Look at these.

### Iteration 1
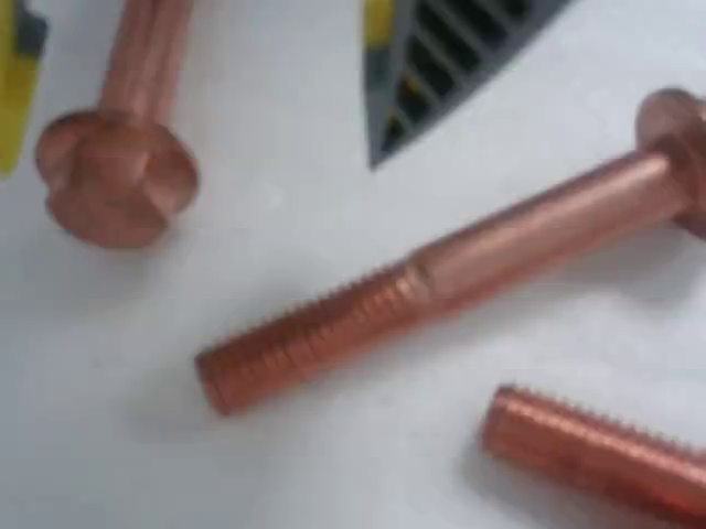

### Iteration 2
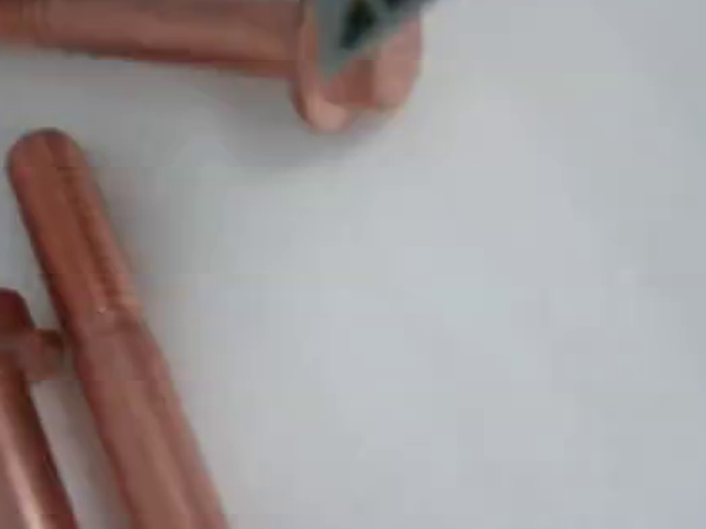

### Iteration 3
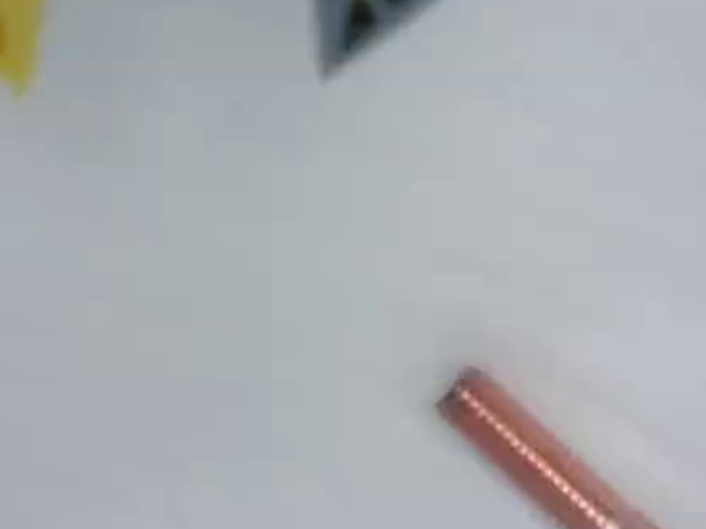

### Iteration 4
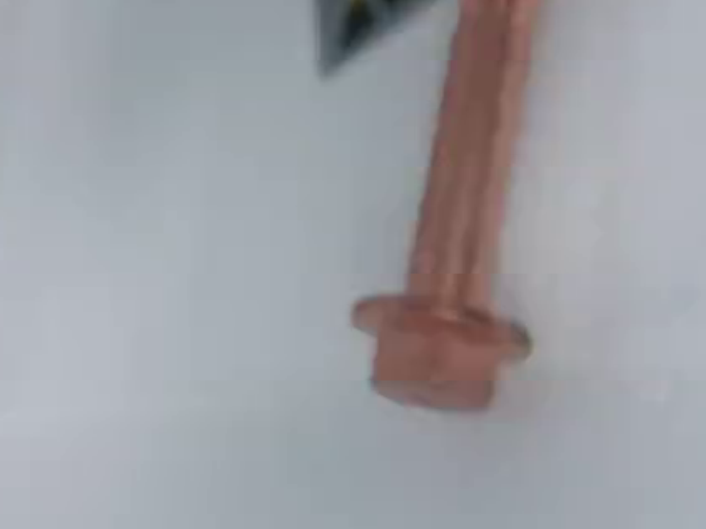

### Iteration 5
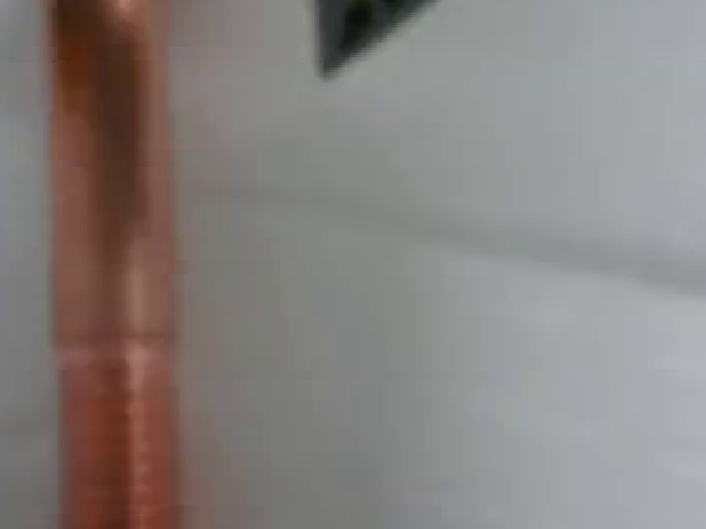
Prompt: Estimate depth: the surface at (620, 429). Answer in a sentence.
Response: I'd estimate 15.7 cm.

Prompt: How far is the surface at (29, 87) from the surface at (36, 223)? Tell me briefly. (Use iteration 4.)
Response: Estimated: 3.3 cm.

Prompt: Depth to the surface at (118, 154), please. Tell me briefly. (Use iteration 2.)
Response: 14.9 cm or so.

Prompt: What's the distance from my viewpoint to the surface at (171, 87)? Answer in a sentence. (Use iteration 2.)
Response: It's about 14.8 cm away.

